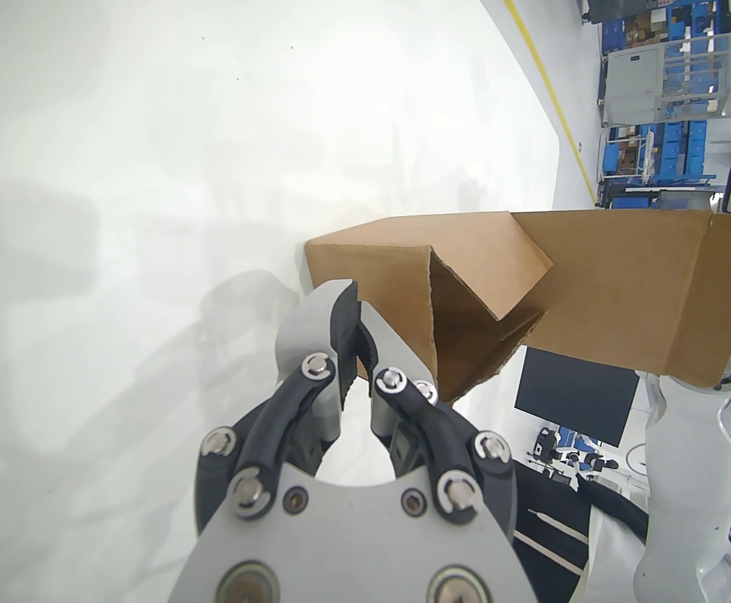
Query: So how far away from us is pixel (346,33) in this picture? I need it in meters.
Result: 0.157
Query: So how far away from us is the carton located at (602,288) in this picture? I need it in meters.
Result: 0.133
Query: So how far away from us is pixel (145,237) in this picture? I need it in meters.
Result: 0.106
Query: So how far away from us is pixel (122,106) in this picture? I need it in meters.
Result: 0.093
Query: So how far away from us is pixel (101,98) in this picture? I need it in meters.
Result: 0.088
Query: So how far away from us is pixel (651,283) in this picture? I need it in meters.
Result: 0.119
